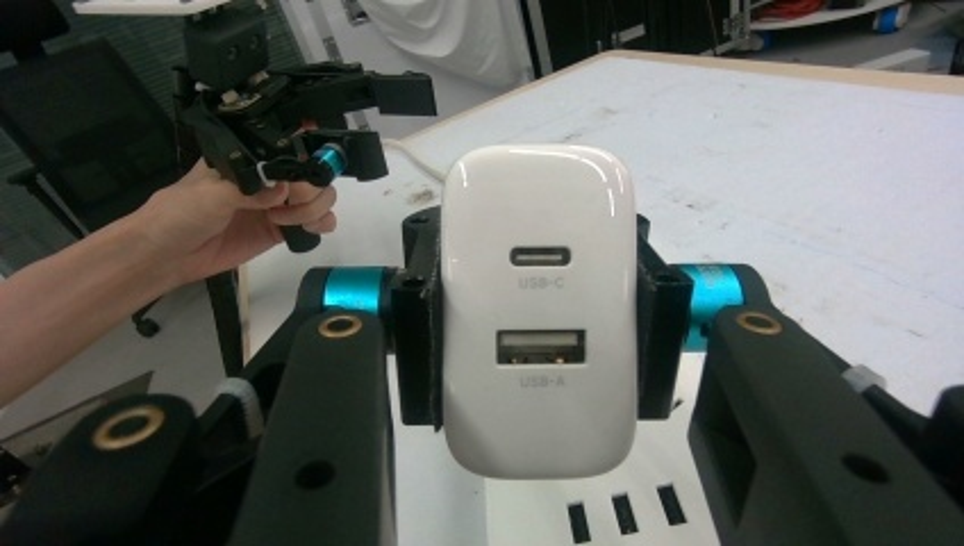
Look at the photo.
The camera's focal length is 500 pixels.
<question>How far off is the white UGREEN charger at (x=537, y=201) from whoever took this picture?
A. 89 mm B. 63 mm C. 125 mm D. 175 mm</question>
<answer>A</answer>
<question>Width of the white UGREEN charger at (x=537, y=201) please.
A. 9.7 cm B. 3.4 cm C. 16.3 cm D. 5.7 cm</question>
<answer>B</answer>
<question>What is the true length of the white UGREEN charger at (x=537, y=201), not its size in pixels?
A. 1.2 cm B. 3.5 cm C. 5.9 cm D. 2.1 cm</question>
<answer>C</answer>
